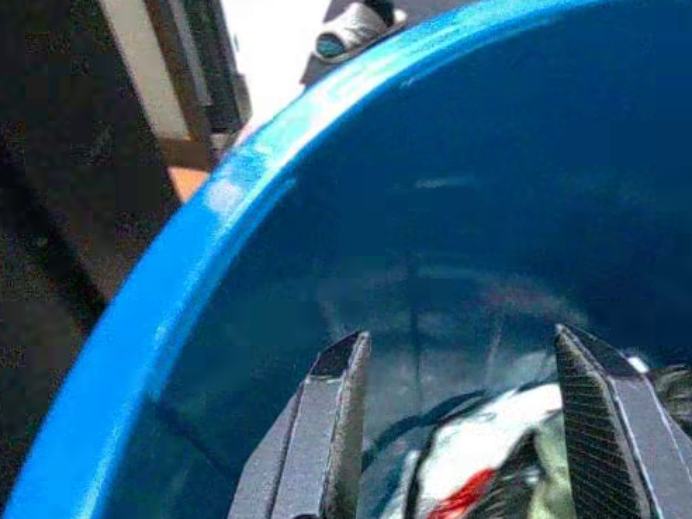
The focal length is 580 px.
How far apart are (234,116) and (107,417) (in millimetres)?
1039

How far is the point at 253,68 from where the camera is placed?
1151 mm

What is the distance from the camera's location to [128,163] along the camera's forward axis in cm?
28.7

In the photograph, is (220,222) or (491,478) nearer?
(220,222)

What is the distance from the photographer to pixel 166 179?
33.2 cm

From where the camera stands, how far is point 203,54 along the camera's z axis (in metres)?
1.007

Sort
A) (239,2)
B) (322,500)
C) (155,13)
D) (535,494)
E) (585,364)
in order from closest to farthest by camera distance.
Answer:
(322,500) → (585,364) → (535,494) → (155,13) → (239,2)

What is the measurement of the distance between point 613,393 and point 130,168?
0.857 ft

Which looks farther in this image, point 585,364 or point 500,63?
point 500,63

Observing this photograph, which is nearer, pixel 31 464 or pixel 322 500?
pixel 322 500

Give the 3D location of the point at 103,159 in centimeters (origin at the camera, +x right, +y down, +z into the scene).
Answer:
(-10.7, -4.4, 26.5)

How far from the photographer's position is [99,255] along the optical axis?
257 millimetres

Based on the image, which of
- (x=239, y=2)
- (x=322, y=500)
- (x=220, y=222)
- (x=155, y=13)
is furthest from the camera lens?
(x=239, y=2)

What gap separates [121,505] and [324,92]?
93mm

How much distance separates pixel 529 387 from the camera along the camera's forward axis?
0.898 ft

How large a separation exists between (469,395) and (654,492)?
0.690 ft

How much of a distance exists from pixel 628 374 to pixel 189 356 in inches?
2.90

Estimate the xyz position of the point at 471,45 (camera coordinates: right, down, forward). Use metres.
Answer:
(0.031, -0.052, 0.139)

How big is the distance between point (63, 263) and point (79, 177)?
37mm

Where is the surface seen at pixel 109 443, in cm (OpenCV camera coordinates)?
(-3.6, 2.8, 8.9)

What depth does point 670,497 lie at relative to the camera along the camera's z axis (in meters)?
0.064

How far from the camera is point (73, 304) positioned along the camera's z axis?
0.783ft

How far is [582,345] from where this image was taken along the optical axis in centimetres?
9.6
